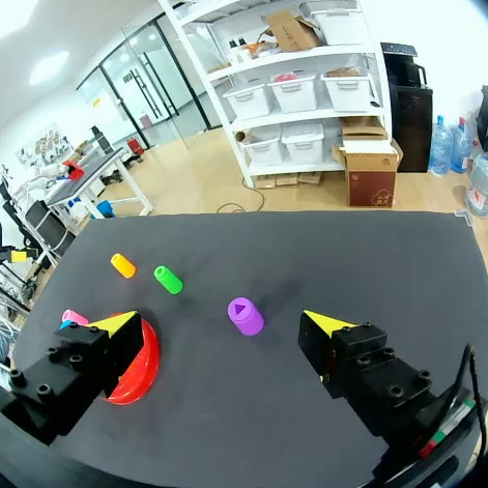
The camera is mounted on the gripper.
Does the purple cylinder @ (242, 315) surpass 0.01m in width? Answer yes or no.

Yes.

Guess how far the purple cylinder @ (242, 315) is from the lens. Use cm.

24.3

